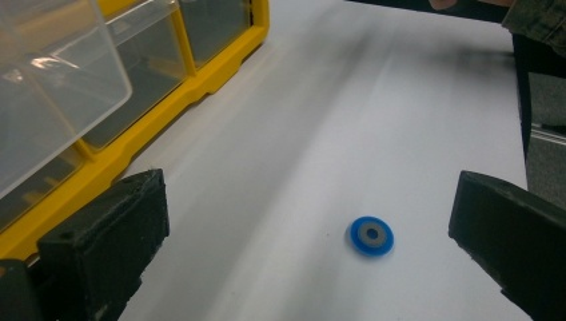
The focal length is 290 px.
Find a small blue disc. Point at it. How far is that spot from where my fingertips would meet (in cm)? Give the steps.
Where the fingertips would meet: pixel (307, 179), depth ≈ 11.4 cm
Small blue disc: pixel (370, 230), depth ≈ 20.1 cm
Forward = object depth − fingertip depth = 20.1 − 11.4 = 8.7 cm
Right of the fingertips ≈ 5.1 cm
Down from the fingertips ≈ 4.1 cm
Total distance = √(forward² + right² + down²) = √(8.7² + 5.1² + 4.1²) = 10.9 cm
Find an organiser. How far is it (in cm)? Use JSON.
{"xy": [142, 30], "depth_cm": 20.6}
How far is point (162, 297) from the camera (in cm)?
17.9
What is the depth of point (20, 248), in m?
0.179
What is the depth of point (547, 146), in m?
1.108
